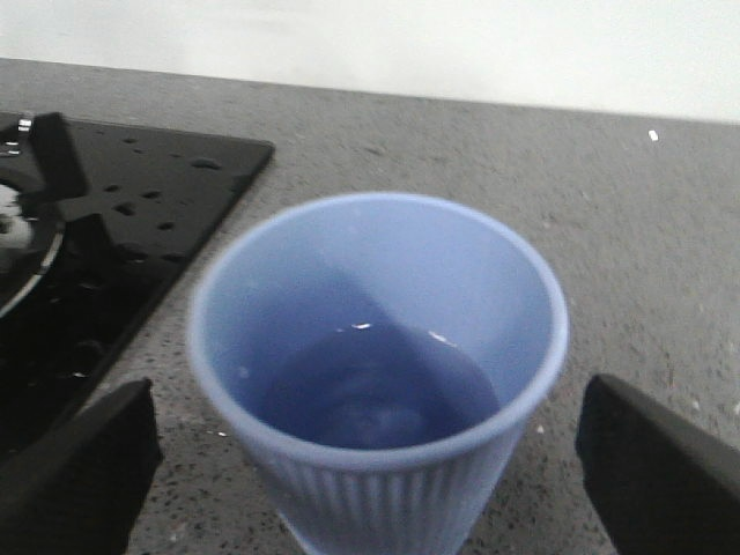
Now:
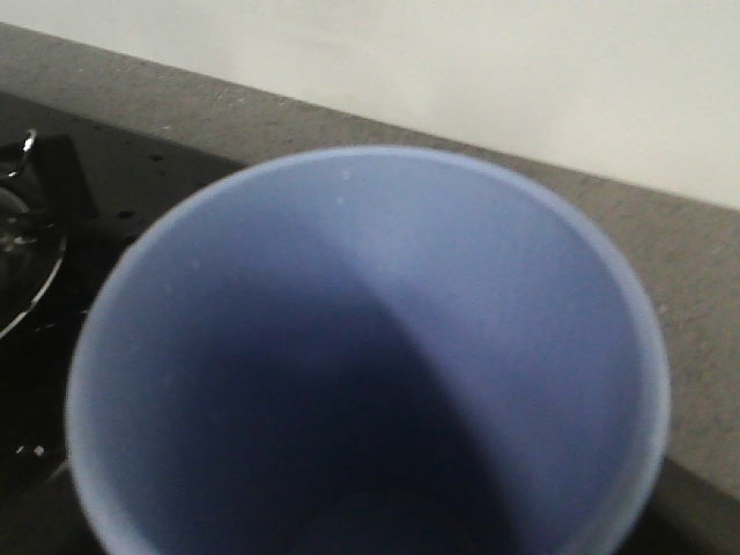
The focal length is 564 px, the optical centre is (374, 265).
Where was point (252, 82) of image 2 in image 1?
[203, 71]
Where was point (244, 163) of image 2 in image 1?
[211, 135]
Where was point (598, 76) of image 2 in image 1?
[508, 16]
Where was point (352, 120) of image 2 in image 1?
[300, 91]
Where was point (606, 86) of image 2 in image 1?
[516, 23]
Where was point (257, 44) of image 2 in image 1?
[202, 34]
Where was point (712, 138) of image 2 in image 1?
[611, 54]
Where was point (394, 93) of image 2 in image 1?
[335, 60]
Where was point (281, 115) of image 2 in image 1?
[235, 94]
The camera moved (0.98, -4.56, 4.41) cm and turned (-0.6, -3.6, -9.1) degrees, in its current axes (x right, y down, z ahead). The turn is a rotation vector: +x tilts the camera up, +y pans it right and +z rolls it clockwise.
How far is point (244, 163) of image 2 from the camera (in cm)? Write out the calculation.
Match in image 1: (211, 135)
Lens distortion: small
Without the rotation = (211, 135) rotated by (0.6, 3.6, 9.1) degrees = (271, 110)
Shift in y = 110 - 163 = -53 px
Pixels from centre = 110 - 265 = -155 px
Depth = (focal length * move down - pixels from centre * move ahead) / shift = (564 * (-4.56) - (-155) * 4.41) / (-53) = (-2571.84 - (-683.55)) / (-53) = -1888.29 / (-53) = 35.6 cm
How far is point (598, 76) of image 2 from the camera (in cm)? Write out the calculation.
Match in image 1: (508, 16)
Lens distortion: small
Without the rotation = (508, 16) rotated by (0.6, 3.6, 9.1) degrees = (586, 32)
Shift in y = 32 - 76 = -44 px
Pixels from centre = 32 - 265 = -233 px
Depth = (focal length * move down - pixels from centre * move ahead) / shift = (564 * (-4.56) - (-233) * 4.41) / (-44) = (-2571.84 - (-1027.53)) / (-44) = -1544.31 / (-44) = 35.1 cm
